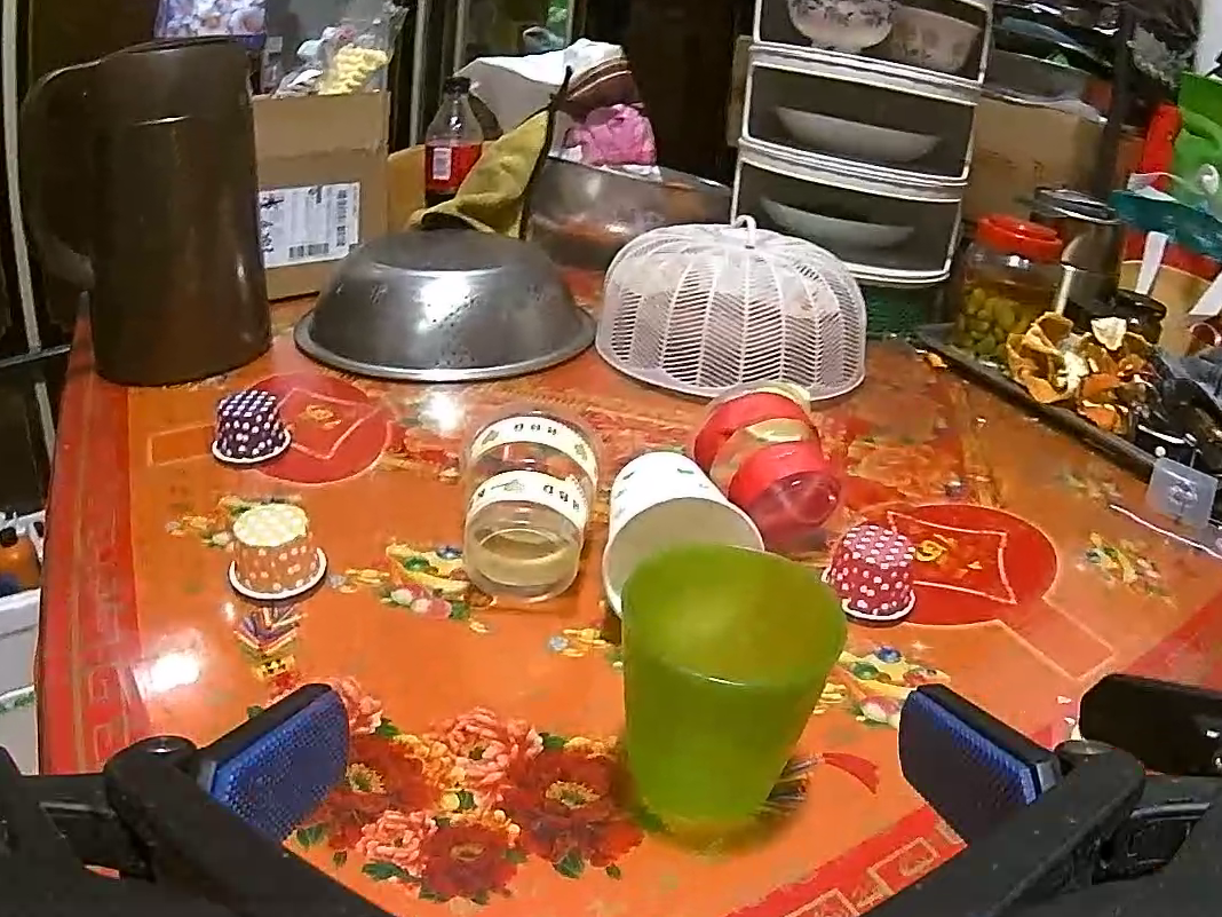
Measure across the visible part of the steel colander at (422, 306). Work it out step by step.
Physical size ≈ 22.3 cm
Edge pixels: (314, 306), (579, 306)
Apparent size = 579 - 314 = 265 px
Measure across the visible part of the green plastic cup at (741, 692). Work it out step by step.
Physical size ≈ 6.5 cm
Edge pixels: (624, 692), (822, 692)
Apparent size = 822 - 624 = 198 px
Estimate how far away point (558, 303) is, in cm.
69.7
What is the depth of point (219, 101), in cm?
53.6
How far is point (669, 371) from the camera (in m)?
0.630
